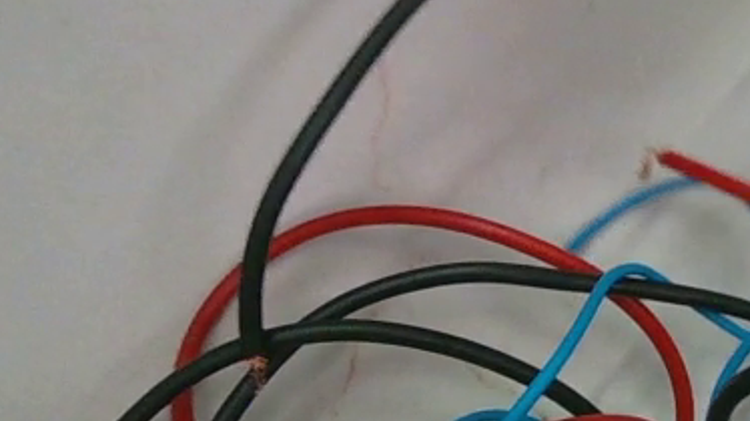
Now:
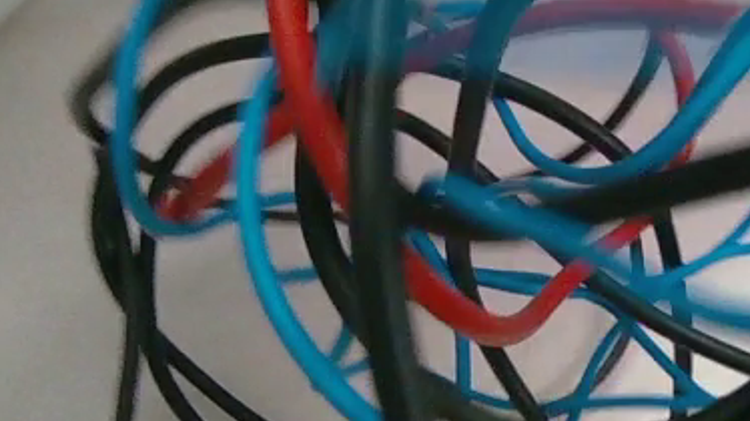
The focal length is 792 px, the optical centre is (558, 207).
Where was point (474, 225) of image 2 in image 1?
moved
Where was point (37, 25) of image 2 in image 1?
out of view
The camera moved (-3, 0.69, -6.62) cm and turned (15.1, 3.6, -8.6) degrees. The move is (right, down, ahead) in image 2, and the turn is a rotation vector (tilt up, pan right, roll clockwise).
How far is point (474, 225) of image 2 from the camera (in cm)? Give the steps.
In image 1: it moved, so can't triangulate
Depth ≈ 6.2 cm
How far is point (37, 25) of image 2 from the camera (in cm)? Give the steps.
In image 1: out of view, so can't triangulate
Depth ≈ 18.3 cm
